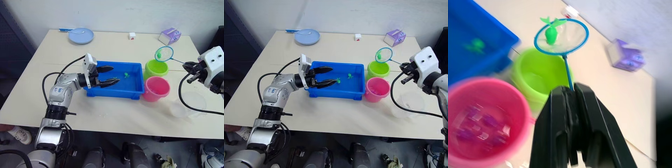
Note to self: check how much farther the green fish seen at (550, 34) is from the camera than pixel (582, 96). 12.2 cm.
I want the depth gap: how far behind pixel (578, 125) is pixel (649, 163)? 30.8 cm.
At what distance from the camera does pixel (553, 94) appear? 7.3 cm.
Out of pixel (532, 76) and pixel (467, 124), which one is the farther away? Pixel (532, 76).
Less than 50 cm between the lens and pixel (498, 74)? (Y/N) Y.
